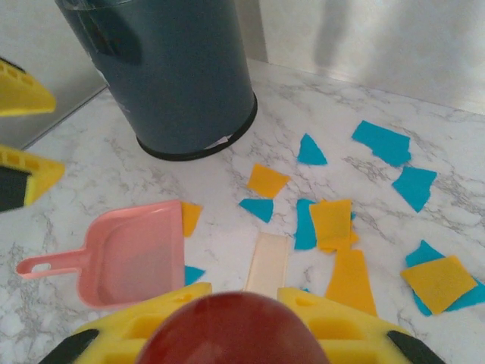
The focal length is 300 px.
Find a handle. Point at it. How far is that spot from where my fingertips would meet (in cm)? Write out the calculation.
Where the fingertips would meet: pixel (244, 299), depth ≈ 9.3 cm
Handle: pixel (63, 263), depth ≈ 38.0 cm
Ahead = object depth − fingertip depth = 38.0 − 9.3 = 28.7 cm
Right of the fingertips ≈ -23.1 cm
Down from the fingertips ≈ 6.5 cm
Total distance = √(ahead² + right² + down²) = √(28.7² + (-23.1)² + 6.5²) = 37.4 cm
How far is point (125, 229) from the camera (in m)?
0.430
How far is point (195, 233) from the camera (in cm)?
40.7
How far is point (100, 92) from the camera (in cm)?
68.4
